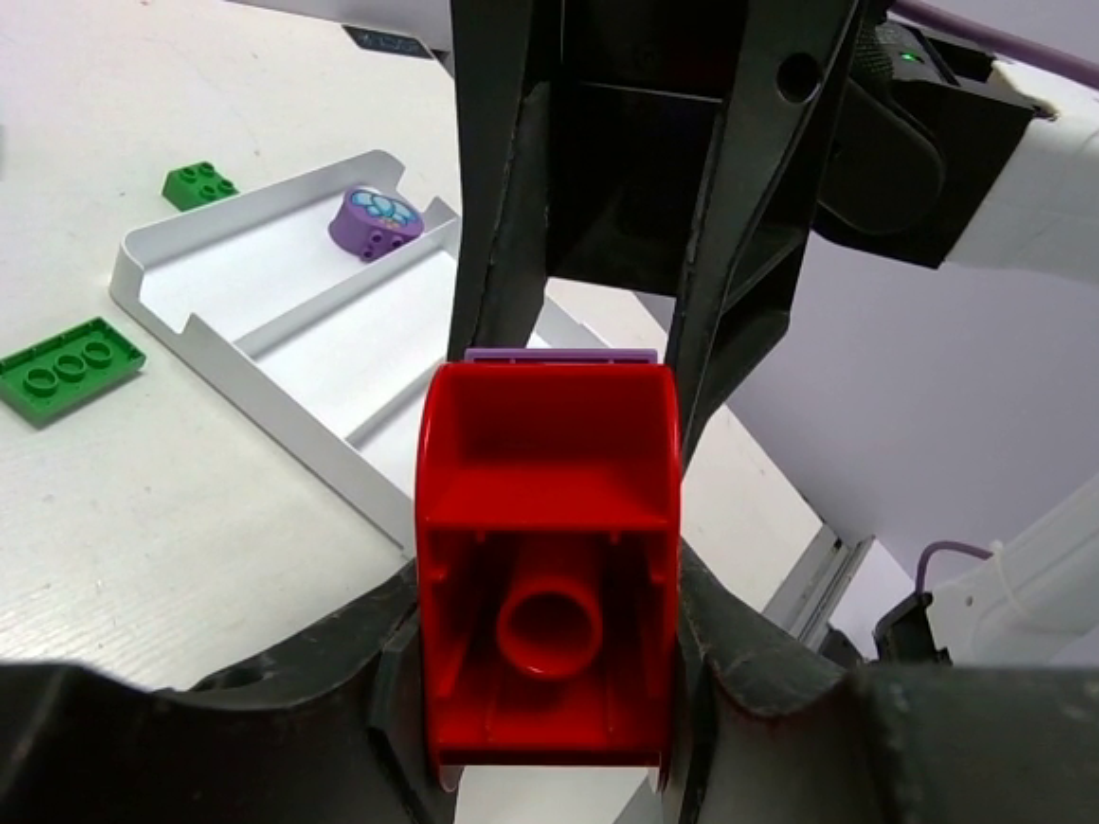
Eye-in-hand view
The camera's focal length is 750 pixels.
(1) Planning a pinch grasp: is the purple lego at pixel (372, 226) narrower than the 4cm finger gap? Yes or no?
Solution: no
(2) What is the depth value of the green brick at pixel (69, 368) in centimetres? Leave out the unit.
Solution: 37.2
